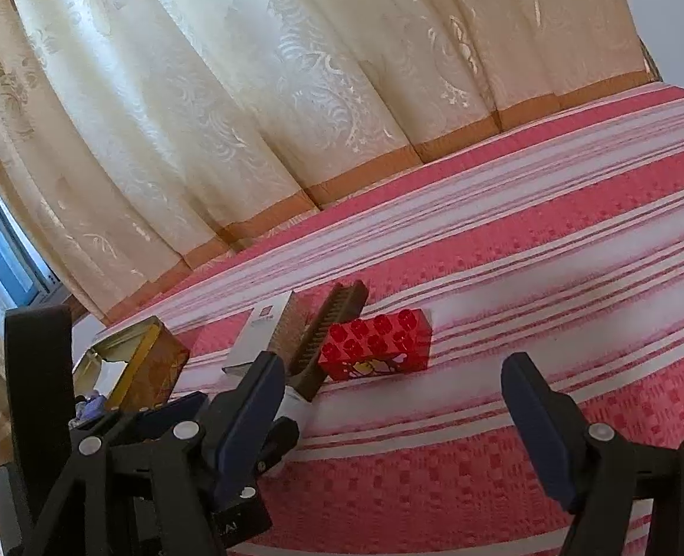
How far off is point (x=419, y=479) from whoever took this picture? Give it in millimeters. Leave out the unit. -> 142
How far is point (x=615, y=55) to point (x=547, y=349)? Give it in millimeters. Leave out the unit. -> 422
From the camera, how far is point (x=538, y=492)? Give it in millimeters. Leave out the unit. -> 108
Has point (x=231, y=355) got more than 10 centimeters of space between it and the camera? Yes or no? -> Yes.
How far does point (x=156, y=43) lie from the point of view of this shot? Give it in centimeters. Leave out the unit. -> 34
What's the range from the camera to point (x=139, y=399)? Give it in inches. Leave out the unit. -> 11
